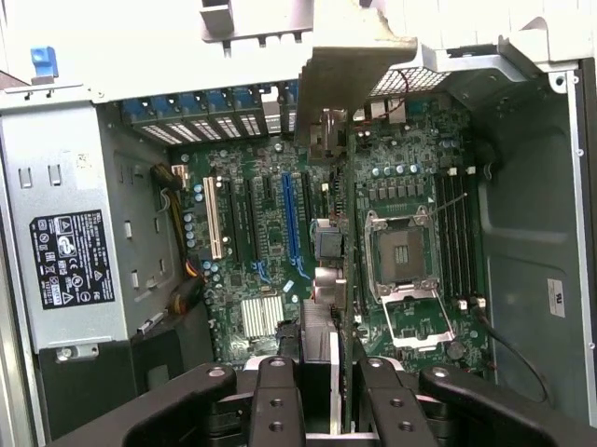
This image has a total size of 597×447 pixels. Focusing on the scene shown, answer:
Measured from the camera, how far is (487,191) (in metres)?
0.39

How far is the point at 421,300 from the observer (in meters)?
0.40

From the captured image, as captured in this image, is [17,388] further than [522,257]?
No

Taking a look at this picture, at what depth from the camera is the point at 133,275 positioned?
27.4 cm

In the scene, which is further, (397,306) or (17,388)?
(397,306)

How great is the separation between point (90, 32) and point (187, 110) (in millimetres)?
225

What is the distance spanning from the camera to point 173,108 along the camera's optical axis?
0.28 metres

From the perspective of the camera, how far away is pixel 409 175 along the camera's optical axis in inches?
15.58

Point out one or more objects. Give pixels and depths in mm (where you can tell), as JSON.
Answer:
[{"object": "gpu", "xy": [328, 270]}, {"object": "bare processor socket", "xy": [401, 246], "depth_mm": 398}, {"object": "motherboard", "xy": [266, 234], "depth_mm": 396}]

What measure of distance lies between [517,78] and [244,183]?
0.838 ft

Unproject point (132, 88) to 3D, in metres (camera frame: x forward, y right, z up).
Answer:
(0.241, -0.109, 0.092)

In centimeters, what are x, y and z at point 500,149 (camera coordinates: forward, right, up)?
(35.3, 19.6, 7.6)

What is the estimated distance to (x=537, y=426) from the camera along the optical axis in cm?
7.8

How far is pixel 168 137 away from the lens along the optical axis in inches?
13.45

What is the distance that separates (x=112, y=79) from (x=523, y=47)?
279mm

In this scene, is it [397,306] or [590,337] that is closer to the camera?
[590,337]

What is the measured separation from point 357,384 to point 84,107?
0.25 metres

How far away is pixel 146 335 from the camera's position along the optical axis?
27.0 cm
